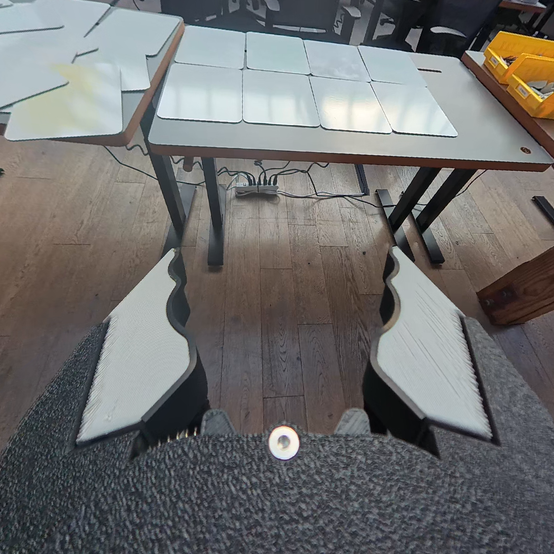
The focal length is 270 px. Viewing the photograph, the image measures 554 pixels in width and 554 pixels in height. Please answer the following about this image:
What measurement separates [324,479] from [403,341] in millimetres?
45

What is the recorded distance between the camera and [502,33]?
3.280 feet

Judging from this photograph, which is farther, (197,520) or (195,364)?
(195,364)

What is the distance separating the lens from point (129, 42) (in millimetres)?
853

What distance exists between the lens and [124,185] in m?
1.567

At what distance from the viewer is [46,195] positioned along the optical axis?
148.0 centimetres

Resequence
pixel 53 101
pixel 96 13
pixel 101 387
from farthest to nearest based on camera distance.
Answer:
pixel 96 13
pixel 53 101
pixel 101 387

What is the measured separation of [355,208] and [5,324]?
177.7cm

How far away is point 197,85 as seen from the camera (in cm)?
82.5

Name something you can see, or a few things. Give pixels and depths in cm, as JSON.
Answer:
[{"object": "power strip", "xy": [258, 190], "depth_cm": 158.9}]

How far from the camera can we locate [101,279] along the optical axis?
1261mm

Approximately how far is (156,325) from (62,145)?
2206 millimetres

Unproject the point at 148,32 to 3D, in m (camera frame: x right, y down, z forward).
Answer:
(-0.432, -0.832, 0.906)

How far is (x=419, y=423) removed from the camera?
6.0cm

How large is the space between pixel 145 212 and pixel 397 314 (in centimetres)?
162.3

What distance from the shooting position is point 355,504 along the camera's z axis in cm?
4.4

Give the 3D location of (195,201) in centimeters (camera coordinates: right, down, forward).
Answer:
(-46.6, -44.0, 155.5)

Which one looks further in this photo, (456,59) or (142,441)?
(456,59)
